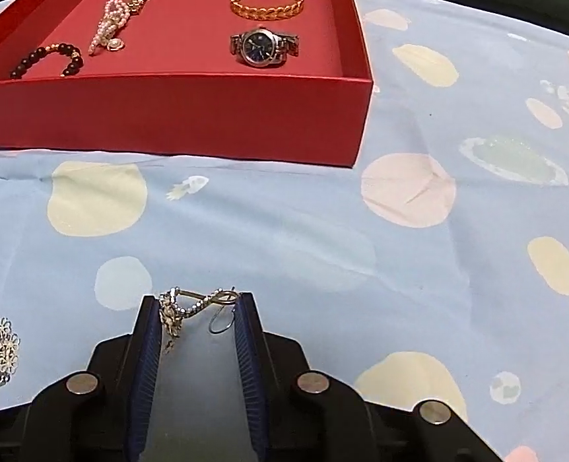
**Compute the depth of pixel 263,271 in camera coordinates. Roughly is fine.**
About 6 in.

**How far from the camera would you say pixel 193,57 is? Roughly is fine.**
About 10 in.

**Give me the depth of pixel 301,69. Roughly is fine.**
About 9 in.

